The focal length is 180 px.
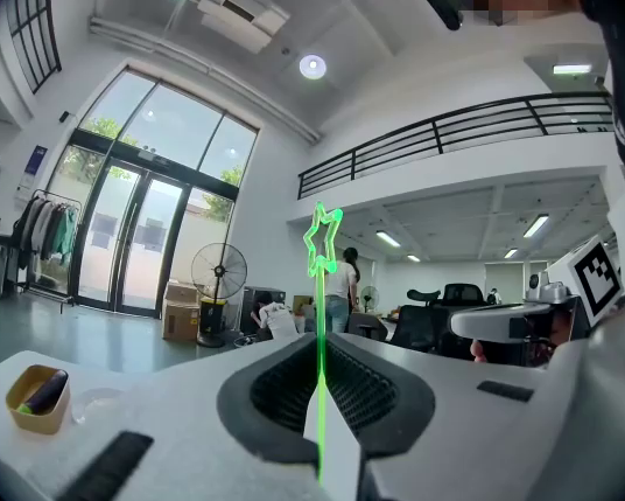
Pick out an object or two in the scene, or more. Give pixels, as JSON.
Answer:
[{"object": "thin green star stick", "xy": [322, 334]}]

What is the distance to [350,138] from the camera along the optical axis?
3539 mm

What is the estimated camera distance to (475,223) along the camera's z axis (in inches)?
116.47

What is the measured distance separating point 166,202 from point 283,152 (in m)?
2.984

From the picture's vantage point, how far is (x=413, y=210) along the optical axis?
3168 millimetres

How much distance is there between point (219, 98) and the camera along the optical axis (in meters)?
2.934

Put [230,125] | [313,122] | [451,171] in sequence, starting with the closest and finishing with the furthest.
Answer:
[451,171], [230,125], [313,122]

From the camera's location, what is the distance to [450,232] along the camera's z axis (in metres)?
3.680

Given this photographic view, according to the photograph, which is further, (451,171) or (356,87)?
(356,87)

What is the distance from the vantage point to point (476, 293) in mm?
1089

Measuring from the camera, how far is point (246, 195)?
351.6 centimetres

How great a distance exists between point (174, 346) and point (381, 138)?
4.672 meters

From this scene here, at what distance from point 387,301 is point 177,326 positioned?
6989 mm

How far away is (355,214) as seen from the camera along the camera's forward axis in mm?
3924

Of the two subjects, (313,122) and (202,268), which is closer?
(202,268)

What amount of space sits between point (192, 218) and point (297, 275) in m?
2.645

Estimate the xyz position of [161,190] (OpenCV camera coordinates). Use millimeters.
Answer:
(-2742, -1051, 2540)

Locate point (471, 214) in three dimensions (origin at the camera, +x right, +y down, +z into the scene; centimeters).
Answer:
(310.9, -68.6, 268.7)
